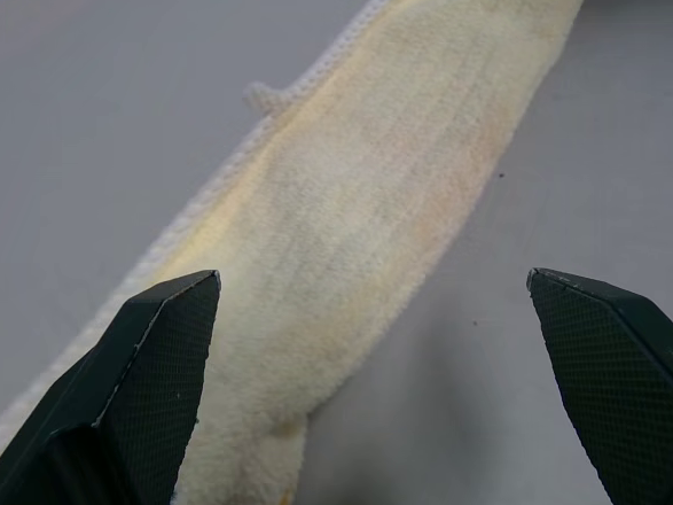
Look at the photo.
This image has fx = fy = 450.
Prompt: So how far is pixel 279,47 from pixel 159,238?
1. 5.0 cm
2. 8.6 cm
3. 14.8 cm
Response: 3. 14.8 cm

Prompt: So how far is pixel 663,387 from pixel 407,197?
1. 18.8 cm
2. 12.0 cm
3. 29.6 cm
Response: 2. 12.0 cm

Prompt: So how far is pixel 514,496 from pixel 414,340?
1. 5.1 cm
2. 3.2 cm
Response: 1. 5.1 cm

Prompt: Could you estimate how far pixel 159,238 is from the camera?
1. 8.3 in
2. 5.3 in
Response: 1. 8.3 in

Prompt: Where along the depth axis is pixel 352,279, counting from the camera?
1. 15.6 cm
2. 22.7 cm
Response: 1. 15.6 cm

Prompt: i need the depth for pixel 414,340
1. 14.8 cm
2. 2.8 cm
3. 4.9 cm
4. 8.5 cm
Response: 1. 14.8 cm

